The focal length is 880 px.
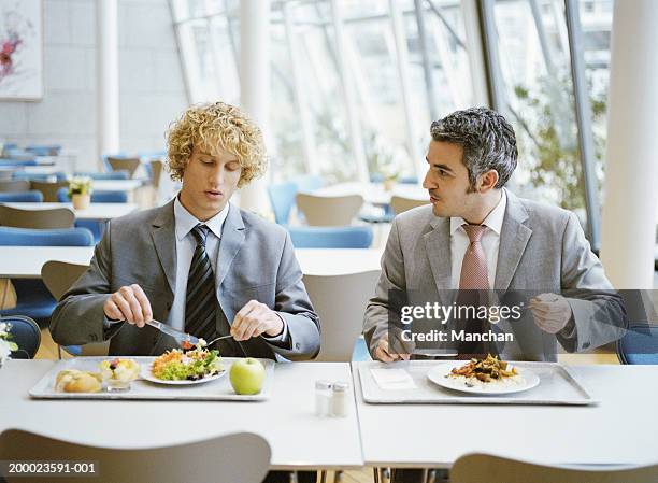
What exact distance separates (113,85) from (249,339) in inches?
377

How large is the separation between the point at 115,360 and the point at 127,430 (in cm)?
44

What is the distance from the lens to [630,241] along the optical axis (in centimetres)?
453

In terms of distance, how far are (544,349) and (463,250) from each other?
0.36 m

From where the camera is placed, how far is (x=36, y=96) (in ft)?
45.6

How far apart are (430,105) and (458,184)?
6.85 metres

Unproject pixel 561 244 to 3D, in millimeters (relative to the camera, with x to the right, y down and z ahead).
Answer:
(663, 9, 2502)

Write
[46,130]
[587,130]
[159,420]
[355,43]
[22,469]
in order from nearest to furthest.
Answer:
[22,469] < [159,420] < [587,130] < [355,43] < [46,130]

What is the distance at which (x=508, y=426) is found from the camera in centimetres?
189

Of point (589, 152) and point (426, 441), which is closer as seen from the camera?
point (426, 441)

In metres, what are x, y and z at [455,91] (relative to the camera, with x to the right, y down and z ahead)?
(1.26, -1.49, 8.77)

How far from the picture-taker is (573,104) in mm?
6336

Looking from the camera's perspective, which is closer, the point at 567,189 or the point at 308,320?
the point at 308,320

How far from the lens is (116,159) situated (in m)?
10.5

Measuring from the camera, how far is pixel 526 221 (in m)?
2.53

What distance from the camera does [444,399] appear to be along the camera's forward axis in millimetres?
2033

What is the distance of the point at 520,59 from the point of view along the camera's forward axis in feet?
23.5

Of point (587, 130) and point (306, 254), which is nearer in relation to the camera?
point (306, 254)

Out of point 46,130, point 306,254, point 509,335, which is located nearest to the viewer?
point 509,335

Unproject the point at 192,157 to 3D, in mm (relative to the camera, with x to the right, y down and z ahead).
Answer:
(-392, -242, 2529)

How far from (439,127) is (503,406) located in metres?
0.85

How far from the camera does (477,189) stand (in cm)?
249

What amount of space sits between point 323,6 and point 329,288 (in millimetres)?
8052
